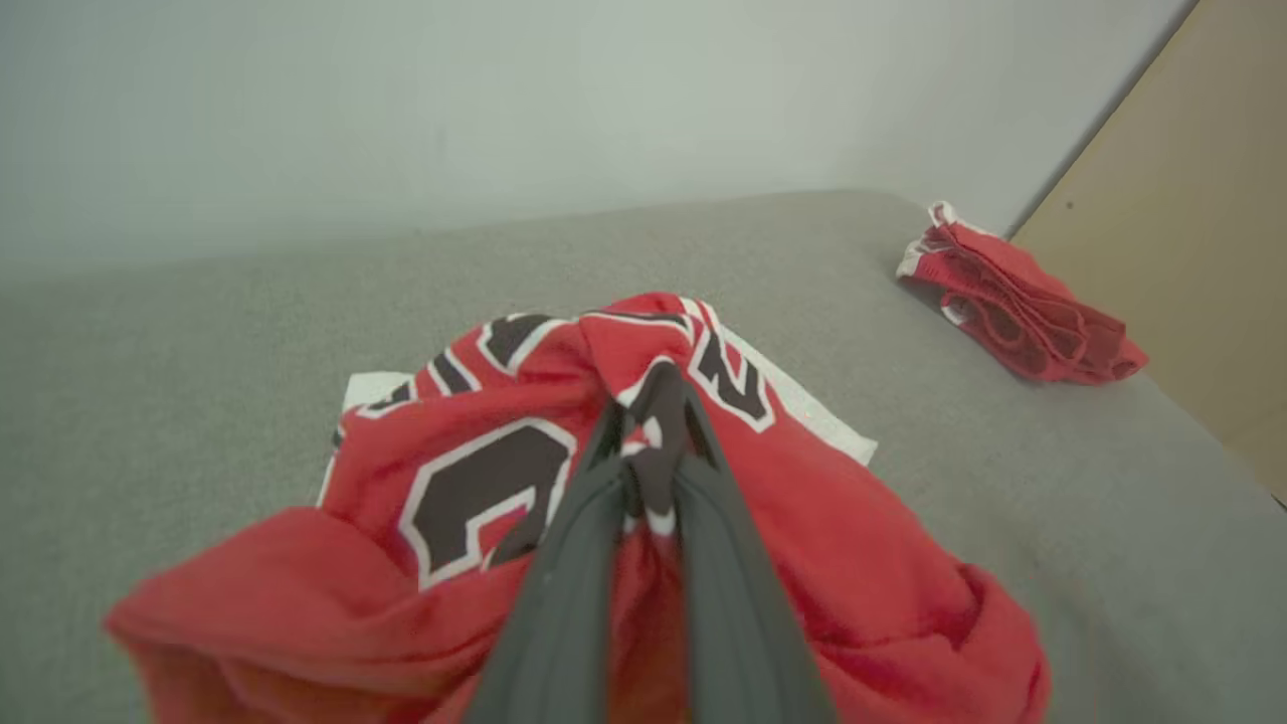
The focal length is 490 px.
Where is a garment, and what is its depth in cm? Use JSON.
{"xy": [1052, 338], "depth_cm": 30.8}
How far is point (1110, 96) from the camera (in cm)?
87.8
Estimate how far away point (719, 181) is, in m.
0.586
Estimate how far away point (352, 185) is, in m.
0.394
